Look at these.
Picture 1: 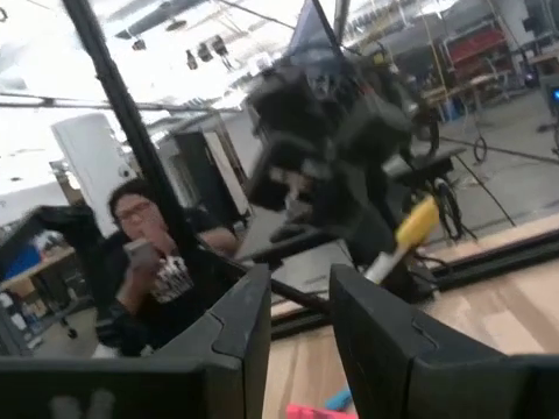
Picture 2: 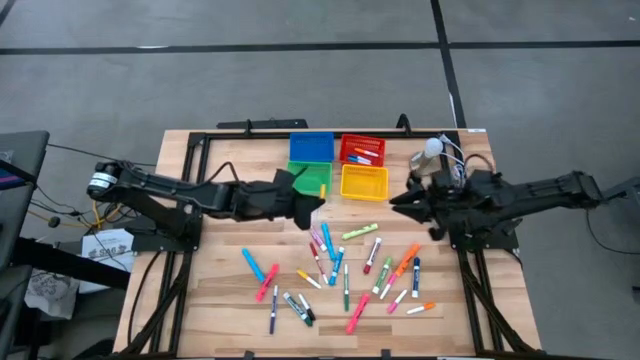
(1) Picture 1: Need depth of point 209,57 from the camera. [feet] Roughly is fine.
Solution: 14 ft
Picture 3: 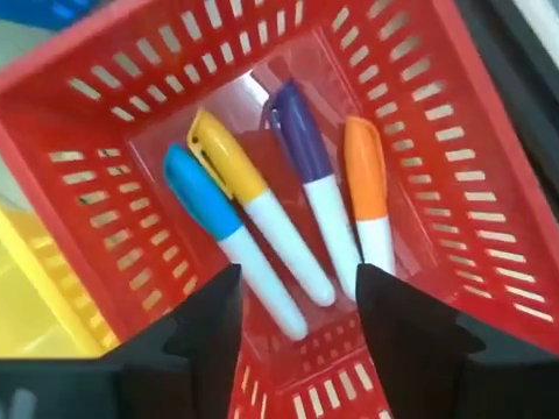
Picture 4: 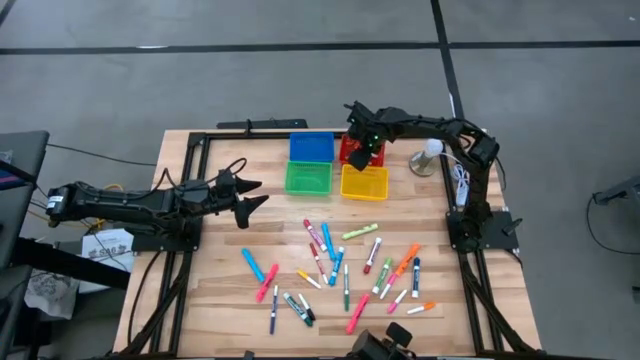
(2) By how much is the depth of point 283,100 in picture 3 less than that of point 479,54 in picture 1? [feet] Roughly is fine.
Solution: 13 ft
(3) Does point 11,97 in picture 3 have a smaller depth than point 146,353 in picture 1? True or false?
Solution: True
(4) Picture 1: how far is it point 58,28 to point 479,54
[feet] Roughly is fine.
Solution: 14 ft
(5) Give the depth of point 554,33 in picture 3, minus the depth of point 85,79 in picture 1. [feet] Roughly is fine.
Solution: -12 ft
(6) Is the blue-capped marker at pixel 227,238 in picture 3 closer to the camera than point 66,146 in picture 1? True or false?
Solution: True
